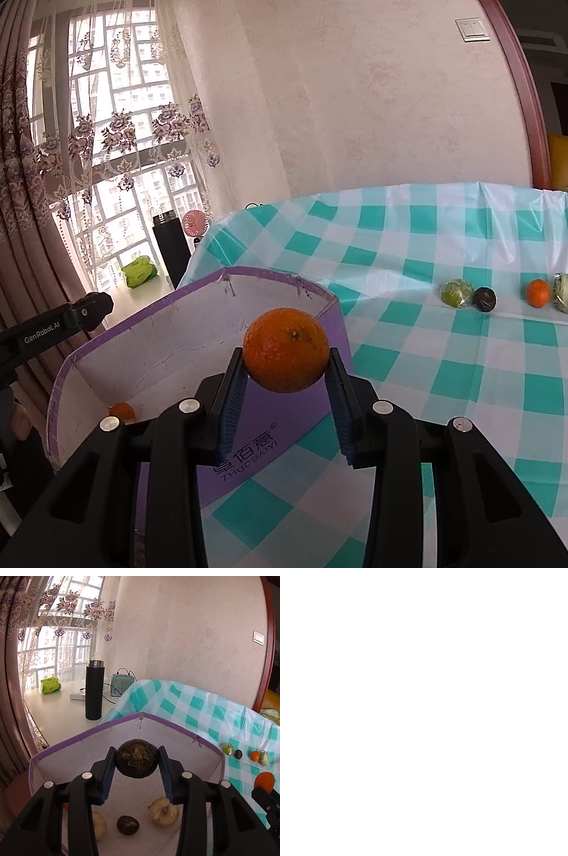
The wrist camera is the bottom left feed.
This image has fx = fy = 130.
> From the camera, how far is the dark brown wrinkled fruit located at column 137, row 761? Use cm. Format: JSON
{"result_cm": 10.4}
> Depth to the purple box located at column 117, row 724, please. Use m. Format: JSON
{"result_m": 0.315}
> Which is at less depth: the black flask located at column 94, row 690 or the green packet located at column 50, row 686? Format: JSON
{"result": "black flask"}
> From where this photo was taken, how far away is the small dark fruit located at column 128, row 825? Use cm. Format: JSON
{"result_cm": 17.3}
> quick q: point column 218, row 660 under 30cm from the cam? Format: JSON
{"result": false}
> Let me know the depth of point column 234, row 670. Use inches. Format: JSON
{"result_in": 28.0}
